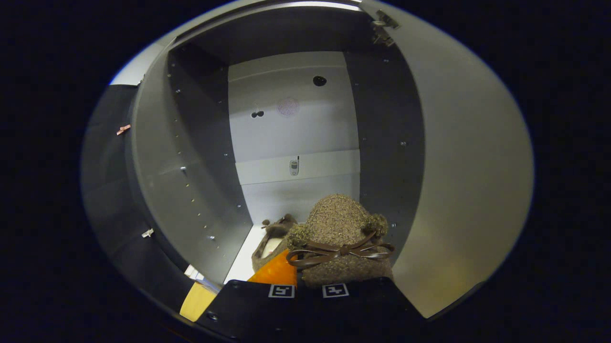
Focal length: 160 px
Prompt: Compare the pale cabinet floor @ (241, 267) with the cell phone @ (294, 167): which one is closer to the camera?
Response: the pale cabinet floor

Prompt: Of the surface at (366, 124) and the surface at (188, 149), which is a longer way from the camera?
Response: the surface at (366, 124)

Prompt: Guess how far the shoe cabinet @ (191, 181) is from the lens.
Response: 0.231 m

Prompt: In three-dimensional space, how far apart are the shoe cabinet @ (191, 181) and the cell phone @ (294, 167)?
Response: 0.257 m

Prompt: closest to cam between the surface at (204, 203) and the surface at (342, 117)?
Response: the surface at (204, 203)

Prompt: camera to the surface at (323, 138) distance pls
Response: 0.386 m

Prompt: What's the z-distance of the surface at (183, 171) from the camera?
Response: 0.211 m

